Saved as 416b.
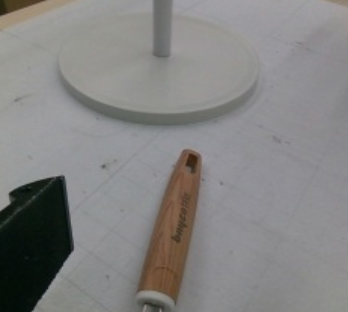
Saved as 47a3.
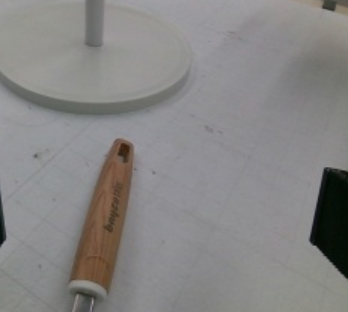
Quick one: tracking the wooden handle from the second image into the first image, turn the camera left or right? Right.
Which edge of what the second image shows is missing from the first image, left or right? Right.
